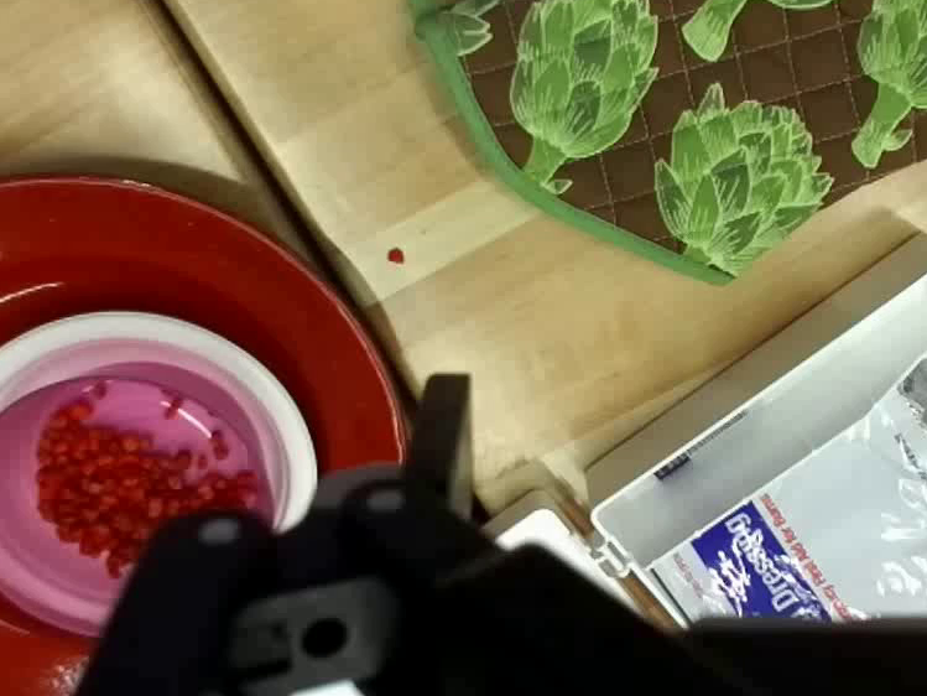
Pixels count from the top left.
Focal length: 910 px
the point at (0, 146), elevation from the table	0 millimeters.
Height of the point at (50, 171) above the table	16 millimeters.
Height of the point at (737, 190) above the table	24 millimeters.
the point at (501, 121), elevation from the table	28 millimeters.
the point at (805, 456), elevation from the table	50 millimeters.
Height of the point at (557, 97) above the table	24 millimeters.
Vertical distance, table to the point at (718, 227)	25 millimeters.
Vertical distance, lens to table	391 millimeters.
